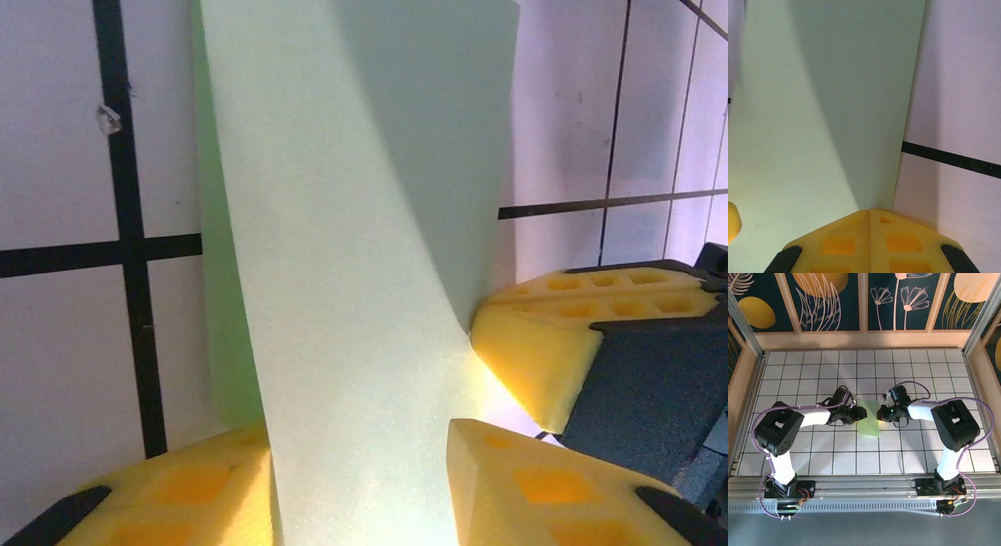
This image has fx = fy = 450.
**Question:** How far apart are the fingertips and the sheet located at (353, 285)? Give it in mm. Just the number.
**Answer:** 36

